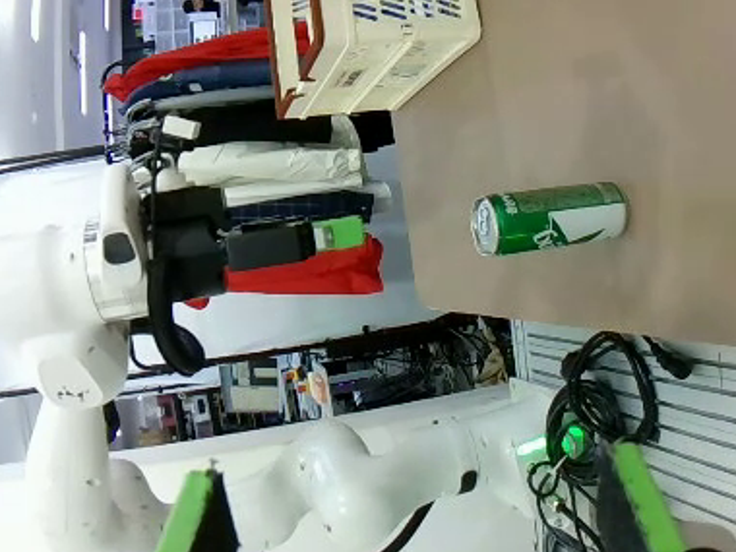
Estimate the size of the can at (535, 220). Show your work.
True size: about 14.0 cm
Edge pixels: (471, 228), (626, 210)
Size in the image = sqrt((626 - 471)^2 + (228 - 210)^2) = 156 px
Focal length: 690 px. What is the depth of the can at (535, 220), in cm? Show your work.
Depth = focal length * true size / size in the image = 690 * 14.0 / 156 = 61.9 cm
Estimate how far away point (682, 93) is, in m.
0.505
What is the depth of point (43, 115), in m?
5.125
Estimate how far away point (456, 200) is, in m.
0.977
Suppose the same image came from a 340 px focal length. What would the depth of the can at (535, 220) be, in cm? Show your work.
Depth = focal length * true size / size in the image = 340 * 14.0 / 156 = 30.5 cm
